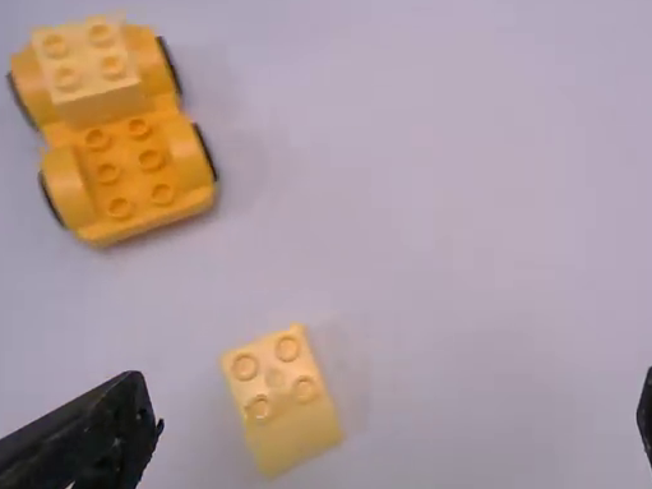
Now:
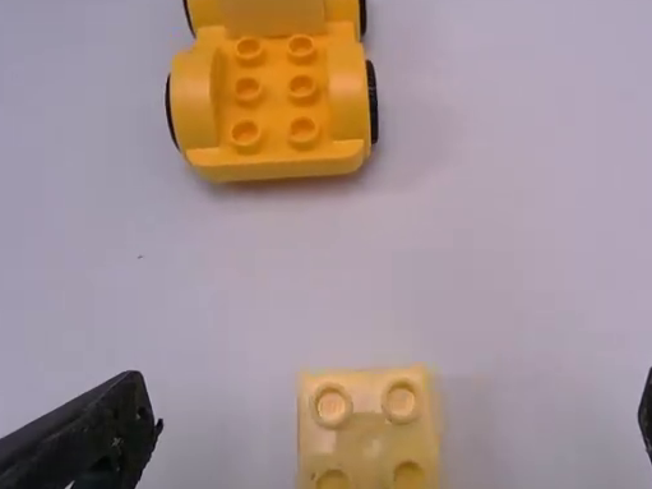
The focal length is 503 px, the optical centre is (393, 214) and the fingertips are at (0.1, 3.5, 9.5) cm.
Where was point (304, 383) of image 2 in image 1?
[223, 360]
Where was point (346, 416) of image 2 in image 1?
[256, 368]
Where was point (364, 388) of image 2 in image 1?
[262, 349]
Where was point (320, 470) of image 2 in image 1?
[249, 402]
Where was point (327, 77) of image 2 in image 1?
[167, 147]
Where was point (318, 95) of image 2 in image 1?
[164, 162]
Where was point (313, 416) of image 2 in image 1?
[235, 376]
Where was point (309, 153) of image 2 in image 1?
[172, 207]
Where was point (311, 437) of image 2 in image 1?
[238, 387]
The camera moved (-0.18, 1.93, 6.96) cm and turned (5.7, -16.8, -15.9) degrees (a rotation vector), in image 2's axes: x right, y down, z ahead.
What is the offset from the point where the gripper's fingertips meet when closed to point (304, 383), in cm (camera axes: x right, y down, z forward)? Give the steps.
Match in image 1: (223, 360)
Lens distortion: small
With the camera's turn undone = (223, 360) rotated by (-5.7, 16.8, 15.9) degrees = (334, 373)
Disparity in x = 334 − 304 = 30 px
Pixels from centre = 334 − 393 = -59 px
Depth = (focal length × move right − pixels from centre × move ahead) ÷ disparity = (503 × (-0.18) − (-59) × 6.96) ÷ 30 = (-90.54 − (-410.64)) ÷ 30 = 320.1 ÷ 30 = 10.7 cm
Right of the camera = (x − centre x) × depth ÷ focal length = (304 − 393) × 10.7 ÷ 503 = -1.9 cm
Down from the camera = (y − centre y) × depth ÷ focal length = (383 − 214) × 10.7 ÷ 503 = 3.6 cm
From the fingertips = (right, down, depth) − fingertips = (-1.9, 3.6, 10.7) − (0.1, 3.5, 9.5) = (-2.0, 0.1, 1.2) cm
Would closing now pinch that exact spot? maybe
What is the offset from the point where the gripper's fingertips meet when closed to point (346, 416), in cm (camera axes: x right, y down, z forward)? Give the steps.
Match in image 1: (256, 368)
Lens distortion: small
With the camera's turn undone = (256, 368) rotated by (-5.7, 16.8, 15.9) degrees = (360, 392)
Disparity in y = 392 − 416 = -24 px
Pixels from centre = 392 − 214 = 178 px
Depth = (focal length × move down − pixels from centre × move ahead) ÷ disparity = (503 × 1.93 − 178 × 6.96) ÷ (-24) = (970.79 − 1238.88) ÷ (-24) = -268.09 ÷ (-24) = 11.2 cm
Right of the camera = (x − centre x) × depth ÷ focal length = (346 − 393) × 11.2 ÷ 503 = -1.0 cm
Down from the camera = (y − centre y) × depth ÷ focal length = (416 − 214) × 11.2 ÷ 503 = 4.5 cm
From the fingertips = (right, down, depth) − fingertips = (-1.0, 4.5, 11.2) − (0.1, 3.5, 9.5) = (-1.1, 1.0, 1.7) cm
Would closing now pinch that exact spot? maybe
